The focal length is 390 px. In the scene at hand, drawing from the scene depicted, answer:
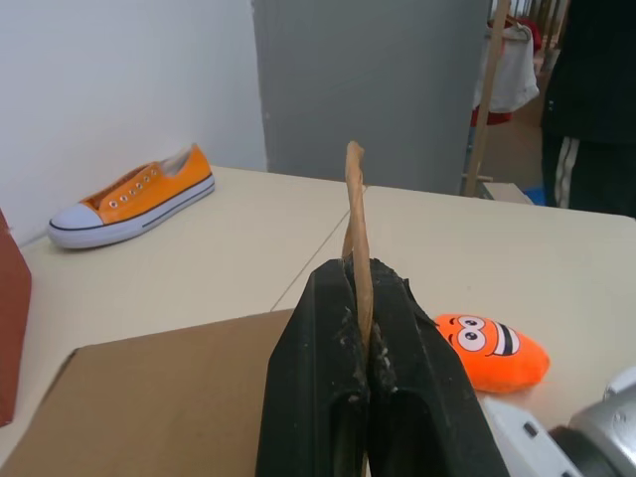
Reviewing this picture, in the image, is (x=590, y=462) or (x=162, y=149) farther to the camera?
(x=162, y=149)

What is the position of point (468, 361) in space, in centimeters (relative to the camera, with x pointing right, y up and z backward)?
(10.8, -8.7, -28.0)

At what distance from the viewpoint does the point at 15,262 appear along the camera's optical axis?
40.6cm

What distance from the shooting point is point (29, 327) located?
387 millimetres

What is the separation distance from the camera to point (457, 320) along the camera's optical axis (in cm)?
30.5

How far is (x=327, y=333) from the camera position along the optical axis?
0.204ft

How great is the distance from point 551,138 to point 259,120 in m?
0.664

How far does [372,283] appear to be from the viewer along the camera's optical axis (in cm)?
7.2

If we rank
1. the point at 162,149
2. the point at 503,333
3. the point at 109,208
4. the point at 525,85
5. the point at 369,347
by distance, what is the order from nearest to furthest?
1. the point at 369,347
2. the point at 503,333
3. the point at 109,208
4. the point at 162,149
5. the point at 525,85

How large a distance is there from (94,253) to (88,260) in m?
0.015

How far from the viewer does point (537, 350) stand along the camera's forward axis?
11.11 inches

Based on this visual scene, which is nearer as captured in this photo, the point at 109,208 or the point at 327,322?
the point at 327,322

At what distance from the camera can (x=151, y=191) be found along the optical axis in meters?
0.556

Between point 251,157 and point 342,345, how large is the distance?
89.6 cm

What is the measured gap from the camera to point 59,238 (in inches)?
19.12

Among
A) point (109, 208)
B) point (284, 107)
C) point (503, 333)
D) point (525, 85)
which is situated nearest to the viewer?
point (503, 333)

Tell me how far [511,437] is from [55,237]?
52.9cm

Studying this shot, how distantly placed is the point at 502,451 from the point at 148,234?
500 mm

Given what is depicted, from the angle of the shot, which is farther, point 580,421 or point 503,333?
point 503,333

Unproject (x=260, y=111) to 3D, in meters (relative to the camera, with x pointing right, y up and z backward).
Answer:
(-0.130, 0.297, -0.905)

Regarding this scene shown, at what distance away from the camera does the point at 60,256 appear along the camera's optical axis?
0.499m

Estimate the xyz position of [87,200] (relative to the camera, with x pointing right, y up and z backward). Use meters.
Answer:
(-0.307, 0.054, -0.522)
